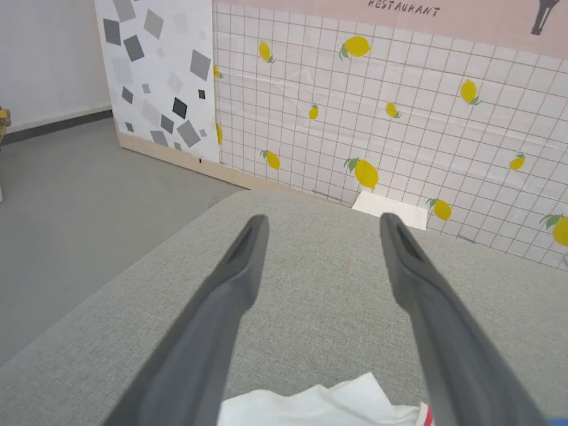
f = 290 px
[request] Guess how far the sleeve at (320,404) is from the lens. In cm, please. Digits only.
[reply] 20.1
[request] Guess how far the point at (565,93) is from the lens. In cm, please. Digits only.
[reply] 57.5
[request] Guess how far the point at (142,251) is from the lens. In cm, please. Digits only.
[reply] 85.0
[request] Guess how far the lemon-patterned panel at (439,118) is from the lens. In cm, please. Digits only.
[reply] 72.3
[request] Guess how far the point at (360,112) is from the lens. In cm, please. Digits only.
[reply] 80.7
[request] Guess how far the point at (200,123) is from the lens. In cm, please. Digits only.
[reply] 108.4
